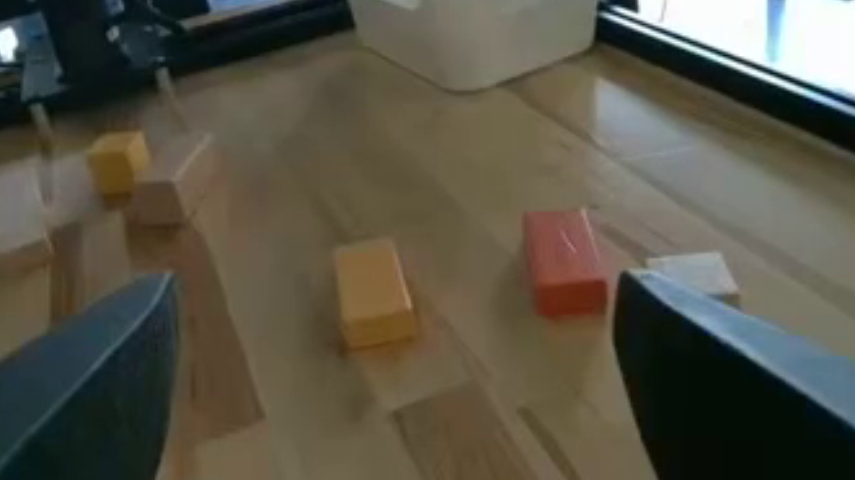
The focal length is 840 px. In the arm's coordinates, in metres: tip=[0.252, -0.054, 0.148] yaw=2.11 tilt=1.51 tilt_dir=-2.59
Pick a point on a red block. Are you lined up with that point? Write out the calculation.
Red block: at (564, 264)
Where the gripper would land, going straight down: below the picture
Gap right in the picture ≈ 0.065 m
Gap up in the picture ≈ 0.219 m
Picture right, in the arm's axes = (cos(yaw), sin(yaw)) = (cos(2.11), sin(2.11)) = (-0.513, 0.858)
Picture up, in the arm's axes = (-sin(yaw), cos(yaw)) = (-0.858, -0.513)
Move = gap right × picture right + gap up × picture up = 0.065 × (-0.513, 0.858) + 0.219 × (-0.858, -0.513) = (-0.221, -0.057) m
Target = tip + move = (0.252, -0.054) + (-0.221, -0.057) = (0.031, -0.111) m
Length of the move = √((-0.221)² + (-0.057)²) = 0.228 m
Lined up (within 0.02 m)? 0.228 ≥ 0.02, so no
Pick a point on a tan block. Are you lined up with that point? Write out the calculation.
Tan block: at (182, 174)
Where the gripper would land, going straight down: below the picture
Gap right in the picture ≈ -0.122 m
Gap up in the picture ≈ 0.353 m
Picture right, in the arm's axes = (cos(yaw), sin(yaw)) = (cos(2.11), sin(2.11)) = (-0.513, 0.858)
Picture up, in the arm's axes = (-sin(yaw), cos(yaw)) = (-0.858, -0.513)
Move = gap right × picture right + gap up × picture up = -0.122 × (-0.513, 0.858) + 0.353 × (-0.858, -0.513) = (-0.240, -0.286) m
Target = tip + move = (0.252, -0.054) + (-0.240, -0.286) = (0.012, -0.340) m
Length of the move = √((-0.240)² + (-0.286)²) = 0.373 m
Lined up (within 0.02 m)? 0.373 ≥ 0.02, so no
